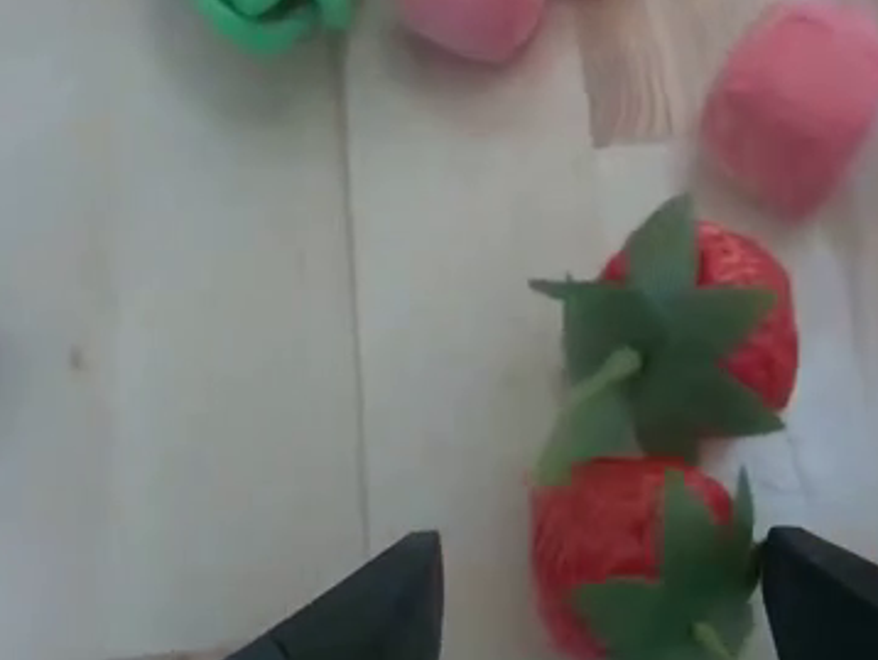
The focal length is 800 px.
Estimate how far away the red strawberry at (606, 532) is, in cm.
11.0
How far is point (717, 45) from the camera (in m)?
0.145
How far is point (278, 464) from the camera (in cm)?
13.2
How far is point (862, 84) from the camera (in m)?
0.116
